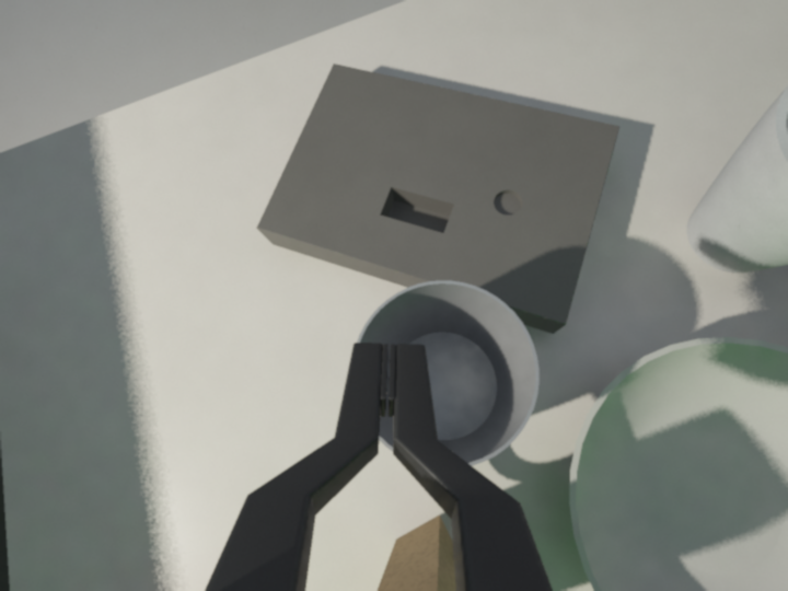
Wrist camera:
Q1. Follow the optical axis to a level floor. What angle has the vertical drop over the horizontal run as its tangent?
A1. 73°.

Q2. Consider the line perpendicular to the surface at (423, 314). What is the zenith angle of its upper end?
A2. 87°.

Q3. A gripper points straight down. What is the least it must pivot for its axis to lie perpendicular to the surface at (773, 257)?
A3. 80°.

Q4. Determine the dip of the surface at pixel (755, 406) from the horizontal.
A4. 39°.

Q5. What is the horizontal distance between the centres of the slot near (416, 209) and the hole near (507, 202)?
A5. 6 cm.

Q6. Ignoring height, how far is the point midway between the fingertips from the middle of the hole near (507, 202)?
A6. 12 cm.

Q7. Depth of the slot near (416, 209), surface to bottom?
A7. 2 cm.

